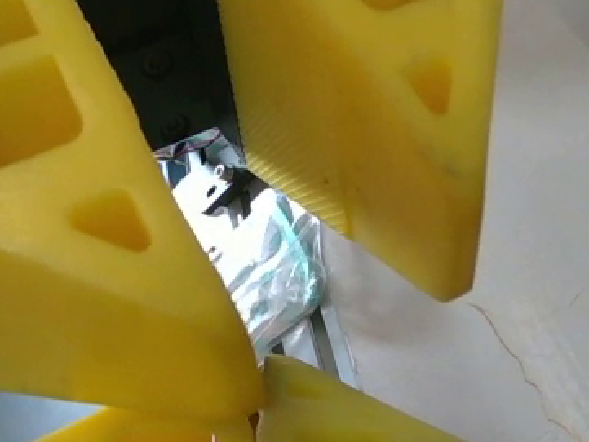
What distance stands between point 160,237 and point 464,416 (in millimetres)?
218

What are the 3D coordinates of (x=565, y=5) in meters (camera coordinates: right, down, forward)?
(0.110, -0.088, 0.261)

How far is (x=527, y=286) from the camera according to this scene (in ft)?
0.79

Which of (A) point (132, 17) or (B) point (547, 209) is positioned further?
(B) point (547, 209)

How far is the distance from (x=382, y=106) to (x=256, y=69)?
0.04 meters

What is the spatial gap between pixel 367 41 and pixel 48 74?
0.03m

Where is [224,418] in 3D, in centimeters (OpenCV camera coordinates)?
(-0.8, 2.2, 7.2)

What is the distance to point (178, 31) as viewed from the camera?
11.8cm

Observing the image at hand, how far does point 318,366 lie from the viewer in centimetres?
30.8

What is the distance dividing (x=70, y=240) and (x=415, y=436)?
43 mm

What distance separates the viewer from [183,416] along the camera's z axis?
0.234 feet

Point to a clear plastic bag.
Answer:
(273, 260)

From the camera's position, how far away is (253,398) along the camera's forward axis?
0.07m

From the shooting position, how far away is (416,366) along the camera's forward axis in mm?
267

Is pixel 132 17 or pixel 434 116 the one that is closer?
pixel 434 116

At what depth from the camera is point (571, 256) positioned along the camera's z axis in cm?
23.1

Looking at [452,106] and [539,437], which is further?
[539,437]

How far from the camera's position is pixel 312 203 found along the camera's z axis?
95 millimetres
